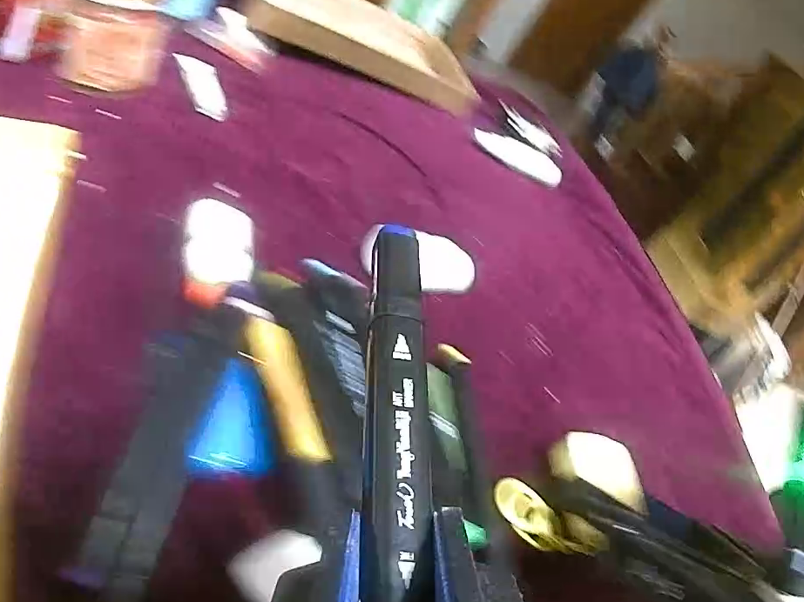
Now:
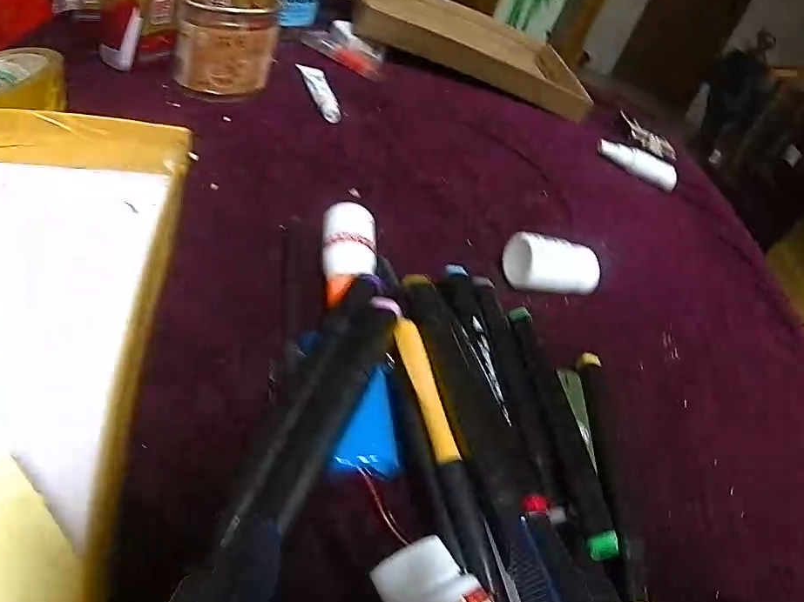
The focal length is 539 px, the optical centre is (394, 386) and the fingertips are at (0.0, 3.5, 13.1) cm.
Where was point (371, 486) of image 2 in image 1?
[236, 484]
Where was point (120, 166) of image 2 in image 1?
[3, 166]
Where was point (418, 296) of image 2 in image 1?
[285, 298]
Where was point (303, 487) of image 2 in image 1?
[170, 489]
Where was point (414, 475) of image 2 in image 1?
[278, 473]
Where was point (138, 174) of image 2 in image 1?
[20, 174]
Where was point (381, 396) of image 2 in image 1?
[247, 398]
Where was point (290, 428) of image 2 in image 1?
[157, 433]
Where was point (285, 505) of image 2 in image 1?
[152, 506]
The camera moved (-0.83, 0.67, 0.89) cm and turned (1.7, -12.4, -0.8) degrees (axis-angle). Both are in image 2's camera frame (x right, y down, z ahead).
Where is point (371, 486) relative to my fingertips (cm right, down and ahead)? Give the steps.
In image 1: (236, 484)
Lens distortion: too large to triangulate
Estimated depth ≈ 20.9 cm
Right of the camera = (x - centre x) · depth / focal length = (371 - 394) · 20.9 / 539 = -0.9 cm
Down from the camera = (y - centre y) · depth / focal length = (486 - 386) · 20.9 / 539 = 3.9 cm
From the fingertips = (right, down, depth) - fingertips = (-0.9, 3.9, 20.9) - (0.0, 3.5, 13.1) = (-0.9, 0.4, 7.8) cm
Is that point where the fingertips would close? no
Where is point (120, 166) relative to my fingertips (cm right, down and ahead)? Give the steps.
In image 1: (3, 166)
Lens distortion: too large to triangulate
Estimated depth ≈ 26.7 cm
Right of the camera ≈ -16.1 cm
Down from the camera ≈ -12.9 cm
From the fingertips = (right, down, depth) - fingertips = (-16.1, -12.9, 26.7) - (0.0, 3.5, 13.1) = (-16.1, -16.4, 13.6) cm
Is that point where the fingertips would close? no
